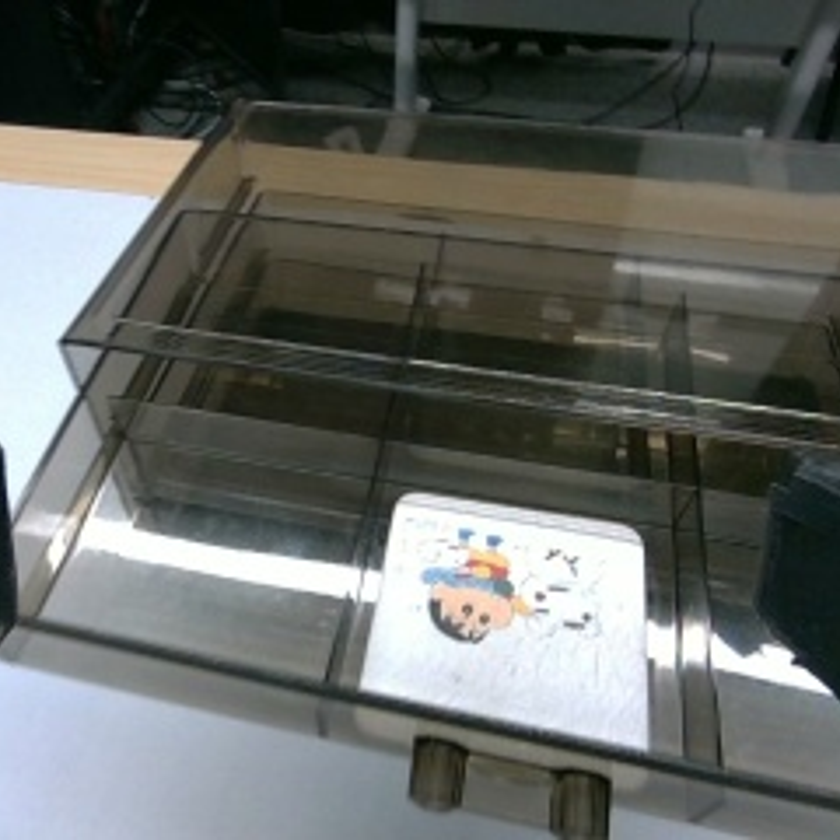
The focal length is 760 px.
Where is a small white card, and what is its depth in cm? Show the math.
Position in the image: (509, 621)
Endpoints: (382, 588), (646, 640)
Apparent size = sqrt((646 - 382)**2 + (640 - 588)**2) = 269 px
Physical size ~ 5.6 cm
Distance = focal length * physical size / apparent size = 760 * 5.6 / 269 = 15.8 cm
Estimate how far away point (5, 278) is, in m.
0.376
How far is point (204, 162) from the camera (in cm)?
24.3
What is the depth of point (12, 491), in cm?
28.7
